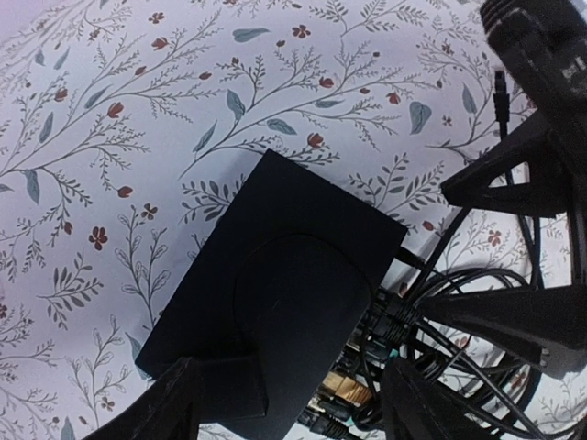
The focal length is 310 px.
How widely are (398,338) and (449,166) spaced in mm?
137

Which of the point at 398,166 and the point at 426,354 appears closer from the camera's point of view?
the point at 426,354

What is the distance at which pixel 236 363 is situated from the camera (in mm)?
136

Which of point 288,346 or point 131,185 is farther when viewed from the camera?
point 131,185

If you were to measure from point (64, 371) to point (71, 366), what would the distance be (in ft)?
0.034

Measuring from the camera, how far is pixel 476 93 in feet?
0.782

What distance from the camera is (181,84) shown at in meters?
0.226

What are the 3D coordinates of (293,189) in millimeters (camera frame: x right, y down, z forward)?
(2, -16, 184)

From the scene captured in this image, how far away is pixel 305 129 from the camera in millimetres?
221

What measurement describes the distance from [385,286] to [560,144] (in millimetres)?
139

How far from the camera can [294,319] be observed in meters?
0.166

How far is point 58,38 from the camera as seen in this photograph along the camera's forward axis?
238 millimetres

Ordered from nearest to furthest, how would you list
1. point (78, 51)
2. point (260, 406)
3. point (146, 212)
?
point (260, 406), point (146, 212), point (78, 51)

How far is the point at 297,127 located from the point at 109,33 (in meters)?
0.219

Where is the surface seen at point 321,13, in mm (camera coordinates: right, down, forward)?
(28, -188, 248)

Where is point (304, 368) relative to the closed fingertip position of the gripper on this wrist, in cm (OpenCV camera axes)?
(0.7, 3.3, 6.6)

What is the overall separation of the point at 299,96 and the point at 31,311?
0.276 metres

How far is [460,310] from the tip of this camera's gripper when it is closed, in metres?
0.072

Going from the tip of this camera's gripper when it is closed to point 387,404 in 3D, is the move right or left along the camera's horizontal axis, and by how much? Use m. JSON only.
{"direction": "right", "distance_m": 0.032}

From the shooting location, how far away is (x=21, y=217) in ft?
0.649

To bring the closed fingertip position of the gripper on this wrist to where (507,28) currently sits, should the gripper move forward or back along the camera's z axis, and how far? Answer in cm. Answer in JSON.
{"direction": "back", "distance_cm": 4.4}

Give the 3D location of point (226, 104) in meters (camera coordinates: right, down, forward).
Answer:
(-0.049, -0.085, 0.224)

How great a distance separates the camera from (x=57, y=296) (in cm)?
18.8

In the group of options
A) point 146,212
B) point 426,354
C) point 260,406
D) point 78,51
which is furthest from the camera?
point 78,51

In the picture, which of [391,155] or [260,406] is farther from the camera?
[391,155]

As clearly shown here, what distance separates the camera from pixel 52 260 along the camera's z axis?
0.193 m

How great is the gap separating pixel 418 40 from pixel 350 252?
0.218 metres
